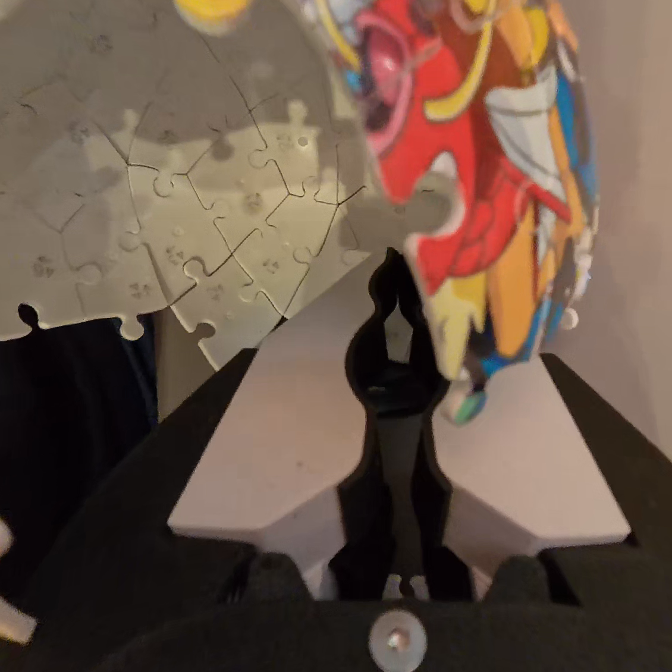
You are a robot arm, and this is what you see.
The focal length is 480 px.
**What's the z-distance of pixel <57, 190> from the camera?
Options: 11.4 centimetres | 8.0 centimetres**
11.4 centimetres

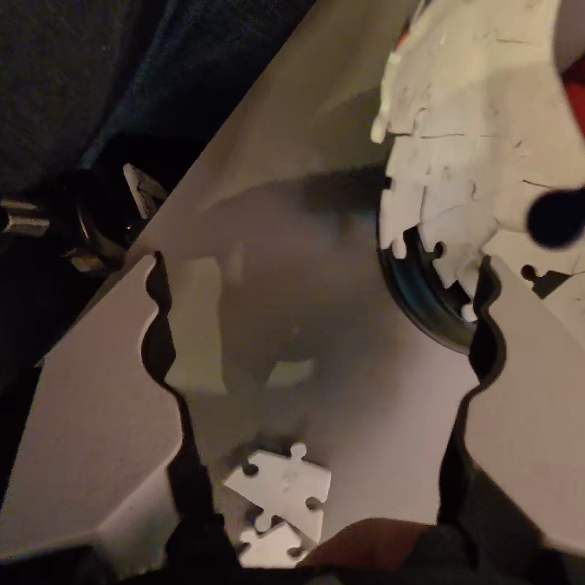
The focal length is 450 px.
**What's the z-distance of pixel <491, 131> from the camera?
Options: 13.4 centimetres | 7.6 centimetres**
7.6 centimetres

